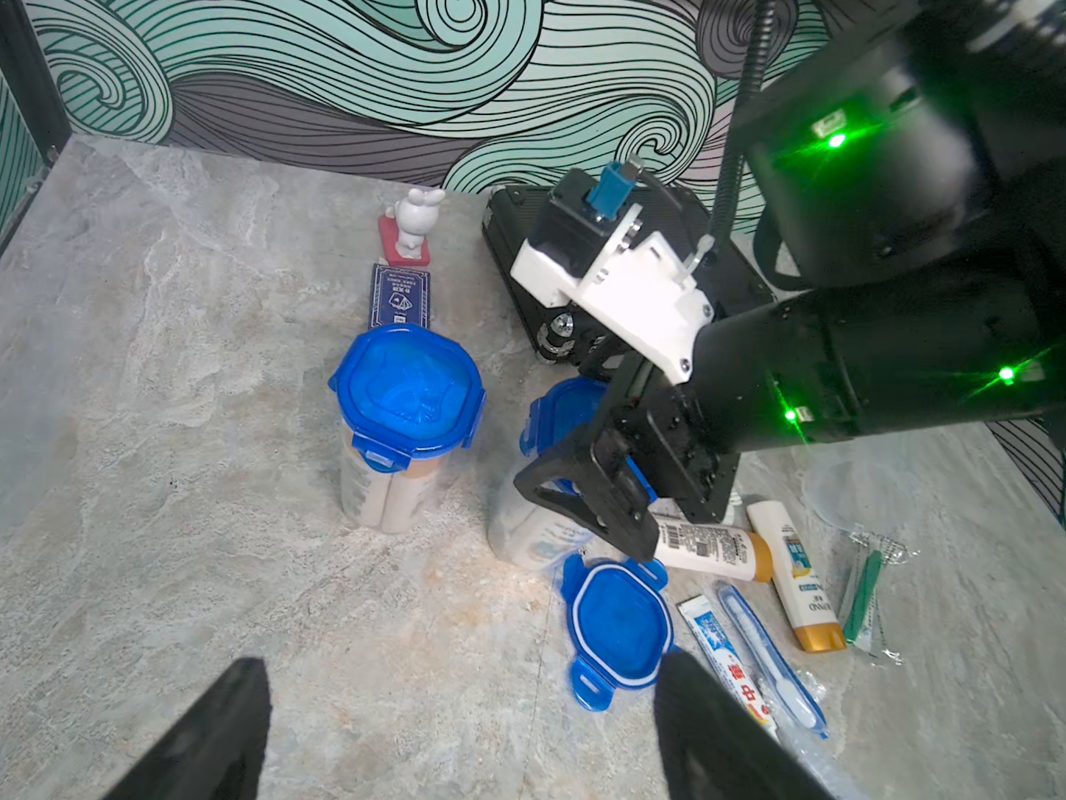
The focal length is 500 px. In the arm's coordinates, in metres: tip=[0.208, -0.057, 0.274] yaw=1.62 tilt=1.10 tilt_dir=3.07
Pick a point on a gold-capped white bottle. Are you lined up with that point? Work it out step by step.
Gold-capped white bottle: at (796, 588)
Going straight down, the gripper lands at: (363, 735)
Error right in the picture ≈ 0.352 m
Error up in the picture ≈ 0.098 m
Picture right, in the arm's axes = (cos(yaw), sin(yaw)) = (cos(1.62), sin(1.62)) = (-0.049, 0.999)
Picture up, in the arm's axes = (-sin(yaw), cos(yaw)) = (-0.999, -0.049)
Move = error right × picture right + error up × picture up = 0.352 × (-0.049, 0.999) + 0.098 × (-0.999, -0.049) = (-0.115, 0.347) m
Goal = tip + move = (0.208, -0.057) + (-0.115, 0.347) = (0.093, 0.290) m
Length of the move = √((-0.115)² + 0.347²) = 0.366 m
Lined up (within 0.02 m)? 0.366 ≥ 0.02, so no
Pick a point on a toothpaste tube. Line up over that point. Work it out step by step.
Toothpaste tube: at (724, 650)
Going straight down, the gripper lands at: (363, 735)
Error right in the picture ≈ 0.272 m
Error up in the picture ≈ 0.052 m
Picture right, in the arm's axes = (cos(yaw), sin(yaw)) = (cos(1.62), sin(1.62)) = (-0.049, 0.999)
Picture up, in the arm's axes = (-sin(yaw), cos(yaw)) = (-0.999, -0.049)
Move = error right × picture right + error up × picture up = 0.272 × (-0.049, 0.999) + 0.052 × (-0.999, -0.049) = (-0.065, 0.269) m
Goal = tip + move = (0.208, -0.057) + (-0.065, 0.269) = (0.143, 0.212) m
Length of the move = √((-0.065)² + 0.269²) = 0.277 m
Lined up to begin with (within 0.02 m)? 0.277 ≥ 0.02, so no
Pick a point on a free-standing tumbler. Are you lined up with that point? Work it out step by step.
Free-standing tumbler: at (406, 397)
Going straight down, the gripper lands at: (363, 735)
Error right in the picture ≈ -0.001 m
Error up in the picture ≈ 0.145 m
Picture right, in the arm's axes = (cos(yaw), sin(yaw)) = (cos(1.62), sin(1.62)) = (-0.049, 0.999)
Picture up, in the arm's axes = (-sin(yaw), cos(yaw)) = (-0.999, -0.049)
Move = error right × picture right + error up × picture up = -0.001 × (-0.049, 0.999) + 0.145 × (-0.999, -0.049) = (-0.145, -0.008) m
Goal = tip + move = (0.208, -0.057) + (-0.145, -0.008) = (0.063, -0.065) m
Length of the move = √((-0.145)² + (-0.008)²) = 0.145 m
Lined up (within 0.02 m)? 0.145 ≥ 0.02, so no
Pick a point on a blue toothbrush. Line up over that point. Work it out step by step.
Blue toothbrush: at (766, 657)
Going straight down, the gripper lands at: (363, 735)
Error right in the picture ≈ 0.308 m
Error up in the picture ≈ 0.048 m
Picture right, in the arm's axes = (cos(yaw), sin(yaw)) = (cos(1.62), sin(1.62)) = (-0.049, 0.999)
Picture up, in the arm's axes = (-sin(yaw), cos(yaw)) = (-0.999, -0.049)
Move = error right × picture right + error up × picture up = 0.308 × (-0.049, 0.999) + 0.048 × (-0.999, -0.049) = (-0.063, 0.305) m
Goal = tip + move = (0.208, -0.057) + (-0.063, 0.305) = (0.145, 0.248) m
Length of the move = √((-0.063)² + 0.305²) = 0.311 m
Lined up to begin with (within 0.02 m)? 0.311 ≥ 0.02, so no
